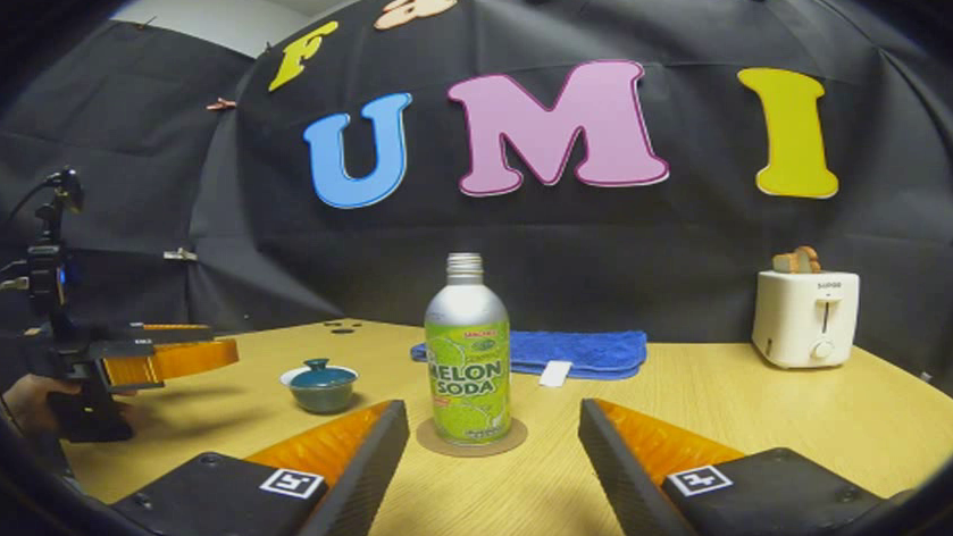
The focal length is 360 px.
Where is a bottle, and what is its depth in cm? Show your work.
Position in the image: (467, 357)
Opposite edges: (426, 350), (509, 347)
Apparent size = √((509 - 426)² + (350 - 347)²) = 83 px
Actual size ≈ 6.2 cm
Distance = focal length · actual size / apparent size = 360 · 6.2 / 83 = 26.9 cm
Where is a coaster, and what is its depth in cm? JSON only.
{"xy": [475, 450], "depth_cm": 27.0}
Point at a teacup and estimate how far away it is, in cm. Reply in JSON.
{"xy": [322, 386], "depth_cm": 32.4}
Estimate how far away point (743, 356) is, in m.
0.438
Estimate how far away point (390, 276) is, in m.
0.745
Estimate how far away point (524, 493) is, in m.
0.208
